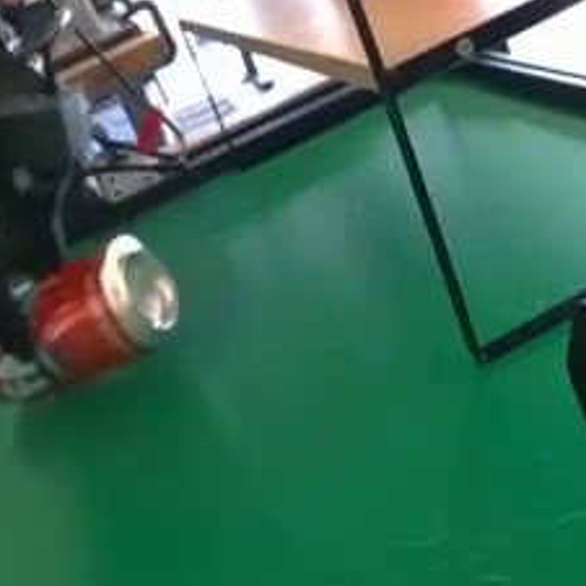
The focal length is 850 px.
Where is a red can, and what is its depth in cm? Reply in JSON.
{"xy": [107, 302], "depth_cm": 46.2}
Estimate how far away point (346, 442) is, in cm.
38.2
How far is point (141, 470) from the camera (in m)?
0.425
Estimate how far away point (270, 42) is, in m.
0.480
